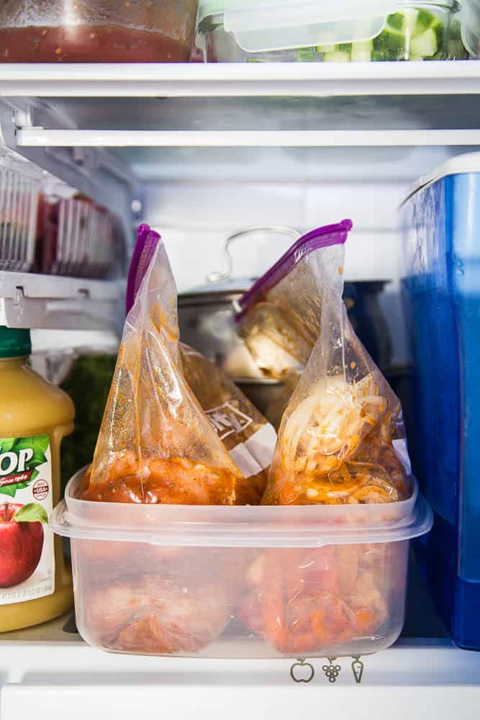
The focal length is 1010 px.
**Question:** Which is closer to where the photo was taken from, the metal pot at 232,349 or the ziplock bag at 157,473?
**Answer:** ziplock bag

**Question:** Which has more distance from the camera: the clear food container at 240,577 or the surface at 201,301?
**Answer:** surface at 201,301

**Question:** What depth would a depth sensor at the camera report for the plastic lid at 240,523 (centimeters)? Leave out the unit.
**Answer:** 60.5

**Question:** How far off is the surface at 225,196 from whoever took this picture (centimeters)? Leave out the unit.
**Answer:** 99.5

**Question:** Judging from the image, how far is the metal pot at 232,349 from the clear food container at 240,577 (centimeters)? Leave out the unit.
**Answer:** 26.9

**Question:** From the camera, how far is the surface at 109,36 (centimeters)? Leave out the unit.
**Answer:** 62.2

**Question:** Tell me how far it is between the ziplock bag at 157,473 and the plastic lid at 240,523. In centimeters, please. Leave out the unit.
**Answer:** 5.9

